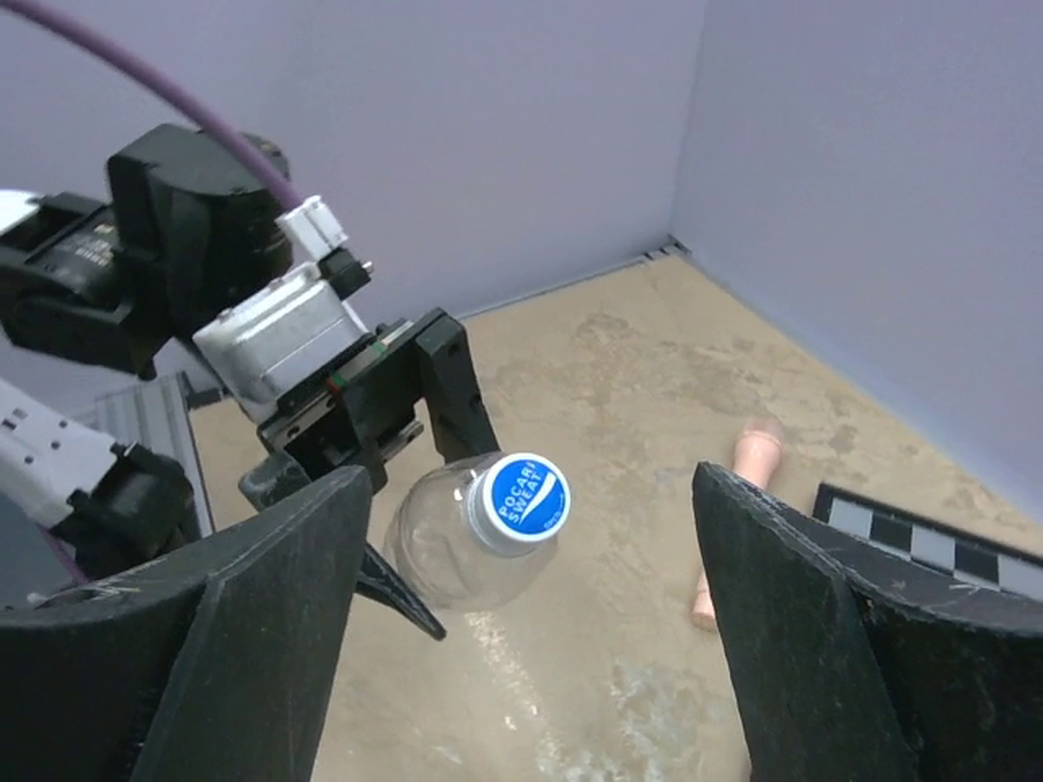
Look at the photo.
Along the camera axes (x right, y down, z forward), how far is the small bottle from the camera in each direction? Give signed values in inches.
Answer: (-0.8, 1.8, 8.6)
